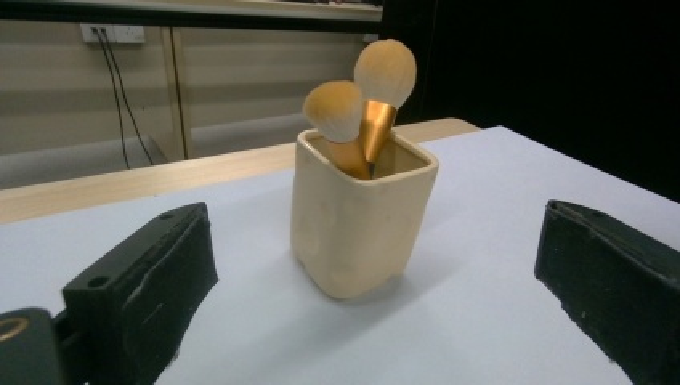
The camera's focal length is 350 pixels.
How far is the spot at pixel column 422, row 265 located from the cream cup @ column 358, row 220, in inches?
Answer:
4.8
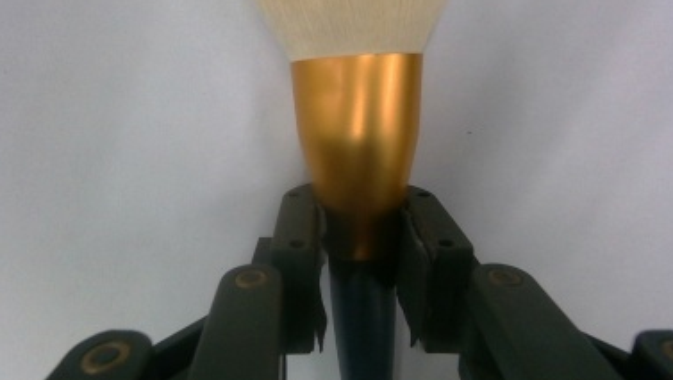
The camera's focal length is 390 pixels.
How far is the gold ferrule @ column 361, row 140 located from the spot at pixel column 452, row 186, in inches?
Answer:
1.9
